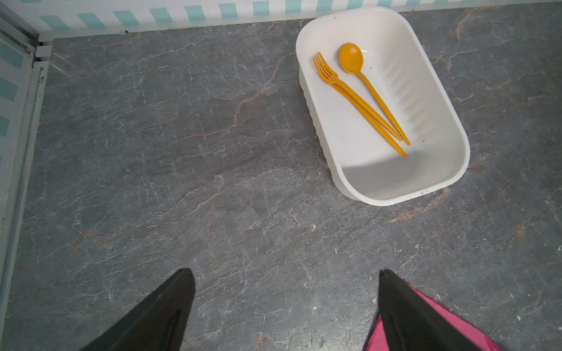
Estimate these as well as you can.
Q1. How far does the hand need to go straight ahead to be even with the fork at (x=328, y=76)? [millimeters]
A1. 280

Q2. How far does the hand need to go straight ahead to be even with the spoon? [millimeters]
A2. 292

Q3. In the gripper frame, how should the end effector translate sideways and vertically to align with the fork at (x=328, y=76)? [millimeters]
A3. right: 75; up: 72

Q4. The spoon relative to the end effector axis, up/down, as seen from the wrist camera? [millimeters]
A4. up: 103

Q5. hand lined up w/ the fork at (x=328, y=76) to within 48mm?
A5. No

